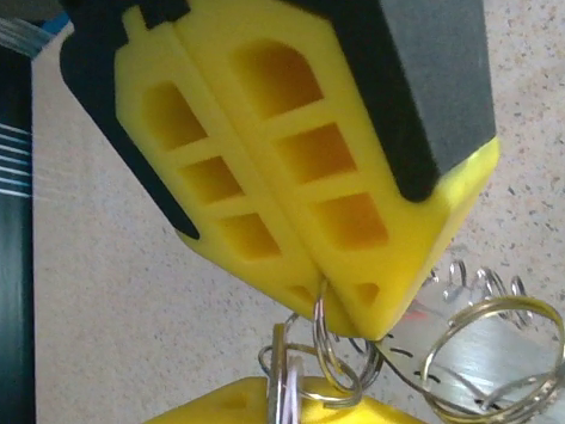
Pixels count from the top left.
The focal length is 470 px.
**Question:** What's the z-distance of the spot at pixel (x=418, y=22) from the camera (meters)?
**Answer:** About 0.053 meters from the camera.

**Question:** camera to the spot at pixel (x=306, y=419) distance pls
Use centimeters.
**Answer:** Around 7.1 centimeters.

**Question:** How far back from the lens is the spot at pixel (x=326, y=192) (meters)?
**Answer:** The spot at pixel (x=326, y=192) sits about 0.066 meters away.

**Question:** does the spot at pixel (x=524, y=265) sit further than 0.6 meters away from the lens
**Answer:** No

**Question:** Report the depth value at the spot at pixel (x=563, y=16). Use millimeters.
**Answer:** 286 millimeters or so.

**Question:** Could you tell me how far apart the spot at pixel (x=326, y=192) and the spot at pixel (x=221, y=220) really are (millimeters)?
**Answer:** 22 millimeters or so.

